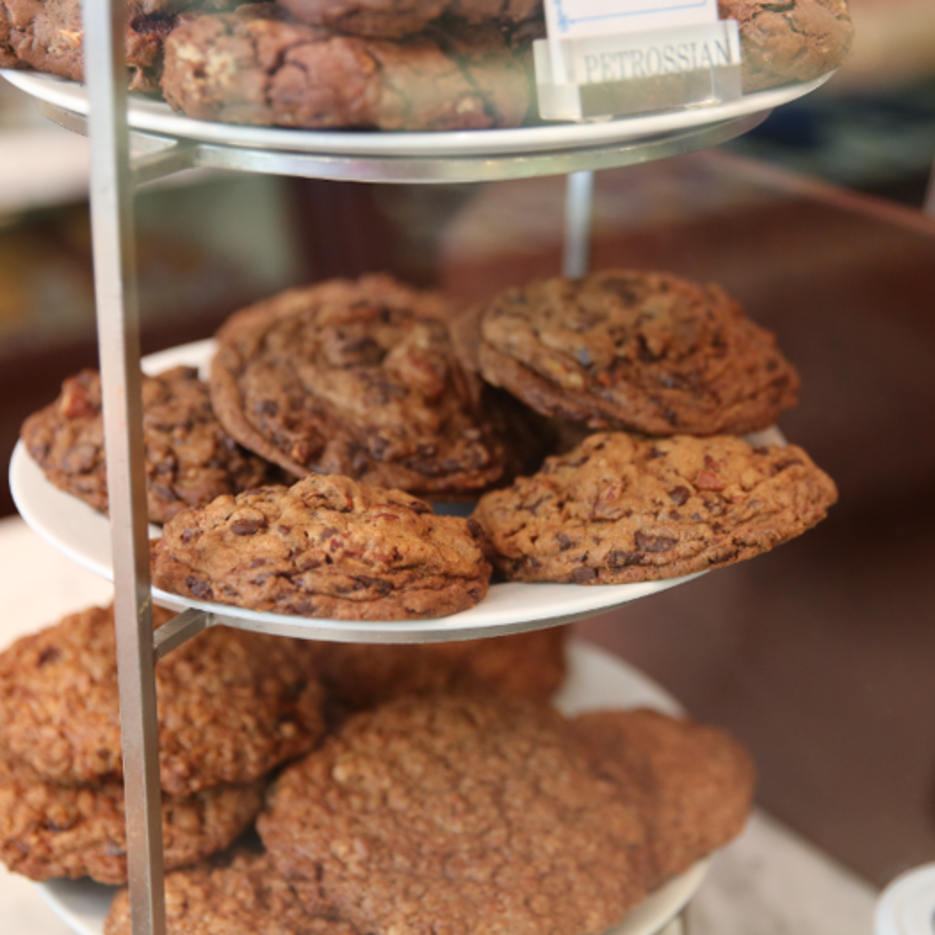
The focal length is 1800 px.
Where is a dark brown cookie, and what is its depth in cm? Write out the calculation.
Position in the image: (652, 508)
Opposite edges: (485, 529), (834, 487)
Span in the image = √((834 - 485)² + (529 - 487)²) = 352 px
True span ≈ 11.1 cm
Distance from the camera = focal length × true span / span in the image = 1800 × 11.1 / 352 = 56.8 cm
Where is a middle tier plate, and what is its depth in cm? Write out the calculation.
Position in the image: (469, 624)
Opposite edges: (15, 495), (693, 576)
Span in the image = √((693 - 15)² + (576 - 495)²) = 683 px
True span ≈ 20.9 cm
Distance from the camera = focal length × true span / span in the image = 1800 × 20.9 / 683 = 55.1 cm
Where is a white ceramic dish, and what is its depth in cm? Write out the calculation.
Position in the image: (408, 141)
Opposite edges: (9, 77), (821, 84)
Span in the image = √((821 - 9)² + (84 - 77)²) = 812 px
True span ≈ 22.3 cm
Distance from the camera = focal length × true span / span in the image = 1800 × 22.3 / 812 = 49.4 cm
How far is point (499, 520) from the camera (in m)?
0.58
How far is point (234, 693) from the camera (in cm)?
65.1
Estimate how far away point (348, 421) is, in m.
0.60
